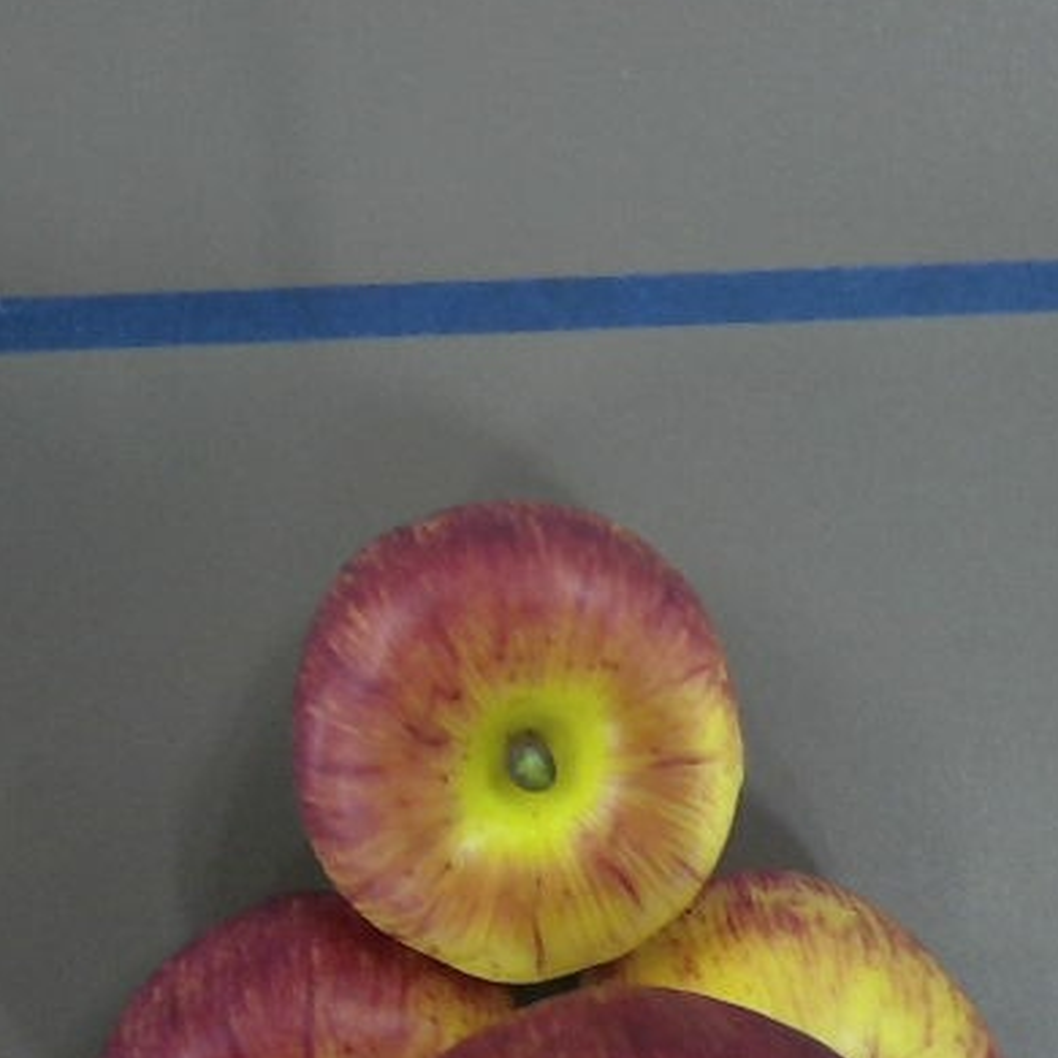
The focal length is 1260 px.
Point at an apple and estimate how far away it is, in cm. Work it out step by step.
Position in the image: (519, 722)
Edges: (518, 503), (518, 983)
Size in the image = 983 - 503 = 480 px
Physical size ~ 6.6 cm
Distance = focal length * physical size / size in the image = 1260 * 6.6 / 480 = 17.3 cm
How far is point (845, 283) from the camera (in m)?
0.230
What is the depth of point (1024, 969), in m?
0.238
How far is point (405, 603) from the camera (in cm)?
16.8
